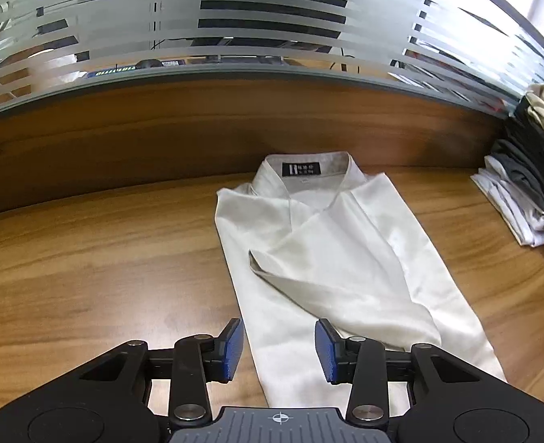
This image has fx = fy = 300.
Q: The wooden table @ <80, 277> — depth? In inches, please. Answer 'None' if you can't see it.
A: 9.6
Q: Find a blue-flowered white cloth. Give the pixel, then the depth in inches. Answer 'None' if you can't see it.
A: None
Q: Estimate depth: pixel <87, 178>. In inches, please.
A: 12.0
